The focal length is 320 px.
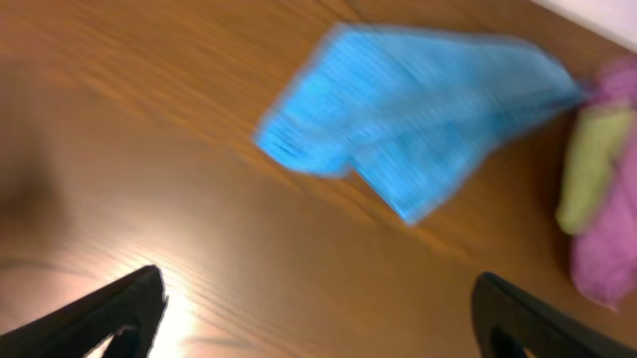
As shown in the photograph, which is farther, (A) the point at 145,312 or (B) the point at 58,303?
(B) the point at 58,303

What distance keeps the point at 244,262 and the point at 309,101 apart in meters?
0.199

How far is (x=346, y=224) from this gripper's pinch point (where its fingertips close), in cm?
28.4

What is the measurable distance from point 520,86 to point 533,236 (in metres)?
0.188

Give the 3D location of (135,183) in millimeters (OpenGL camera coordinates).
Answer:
(-202, -7, -361)

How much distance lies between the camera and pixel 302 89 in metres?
0.383

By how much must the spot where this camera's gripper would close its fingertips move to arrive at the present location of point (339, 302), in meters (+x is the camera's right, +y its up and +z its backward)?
(0.028, -0.109, -0.274)

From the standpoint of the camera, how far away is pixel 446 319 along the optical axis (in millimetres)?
376

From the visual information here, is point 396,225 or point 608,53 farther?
point 608,53

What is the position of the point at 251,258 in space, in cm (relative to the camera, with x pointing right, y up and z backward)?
(-7.3, -9.1, -36.5)

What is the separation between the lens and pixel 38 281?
34.6 centimetres

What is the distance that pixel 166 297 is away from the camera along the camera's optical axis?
35.4cm

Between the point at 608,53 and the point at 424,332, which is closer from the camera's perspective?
the point at 424,332

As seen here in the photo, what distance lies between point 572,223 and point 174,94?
486 mm

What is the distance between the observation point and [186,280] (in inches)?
14.07

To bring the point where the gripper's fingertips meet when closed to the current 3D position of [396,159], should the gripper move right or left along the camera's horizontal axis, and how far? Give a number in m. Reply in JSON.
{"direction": "right", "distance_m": 0.097}

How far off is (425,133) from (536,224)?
0.177 meters

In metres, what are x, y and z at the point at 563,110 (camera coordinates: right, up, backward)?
(0.316, 0.084, -0.406)

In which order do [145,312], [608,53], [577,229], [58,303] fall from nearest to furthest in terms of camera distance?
[145,312]
[58,303]
[577,229]
[608,53]

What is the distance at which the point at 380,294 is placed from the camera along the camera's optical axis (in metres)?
0.372

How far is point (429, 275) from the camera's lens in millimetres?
378

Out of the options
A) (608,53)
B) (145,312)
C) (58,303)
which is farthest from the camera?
(608,53)

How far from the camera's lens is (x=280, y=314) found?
36.2 cm

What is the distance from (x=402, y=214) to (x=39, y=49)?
459 mm

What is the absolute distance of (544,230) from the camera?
39.3 centimetres

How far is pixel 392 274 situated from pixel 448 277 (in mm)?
68

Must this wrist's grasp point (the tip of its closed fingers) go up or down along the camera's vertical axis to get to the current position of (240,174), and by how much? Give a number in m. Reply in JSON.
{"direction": "up", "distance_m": 0.038}
